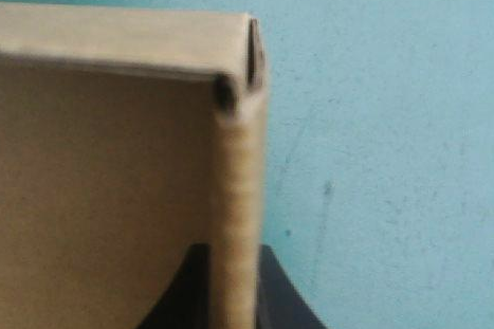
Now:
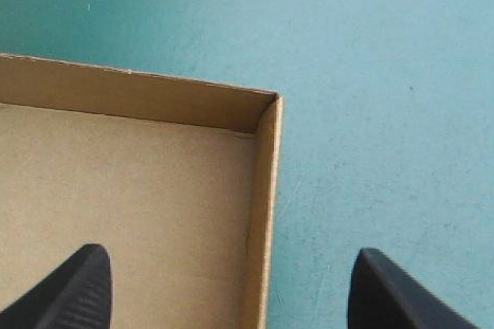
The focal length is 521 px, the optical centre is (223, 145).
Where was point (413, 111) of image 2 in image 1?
out of view
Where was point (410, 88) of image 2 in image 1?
out of view
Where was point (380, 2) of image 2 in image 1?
out of view
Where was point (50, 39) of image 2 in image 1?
out of view
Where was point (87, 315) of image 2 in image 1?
on the gripper
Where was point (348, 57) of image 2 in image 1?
out of view
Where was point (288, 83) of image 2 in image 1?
out of view
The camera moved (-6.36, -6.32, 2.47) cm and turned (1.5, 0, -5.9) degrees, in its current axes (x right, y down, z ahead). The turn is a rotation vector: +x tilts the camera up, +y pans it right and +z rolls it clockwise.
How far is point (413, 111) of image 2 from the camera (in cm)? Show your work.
Match in image 1: out of view, so can't triangulate
Depth by eye ≈ 33.5 cm
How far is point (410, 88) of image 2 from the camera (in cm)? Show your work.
Match in image 1: out of view, so can't triangulate
Depth by eye ≈ 33.8 cm
